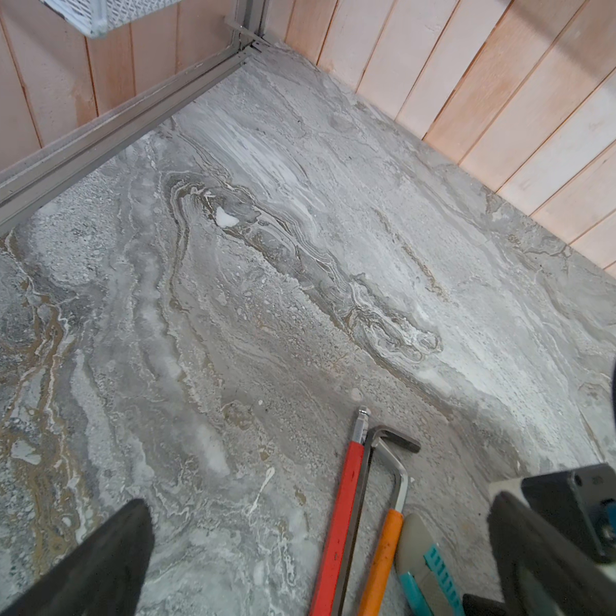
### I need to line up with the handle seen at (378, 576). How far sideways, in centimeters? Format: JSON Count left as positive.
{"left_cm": -3.8}

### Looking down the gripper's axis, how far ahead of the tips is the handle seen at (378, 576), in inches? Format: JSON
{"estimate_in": 2.4}

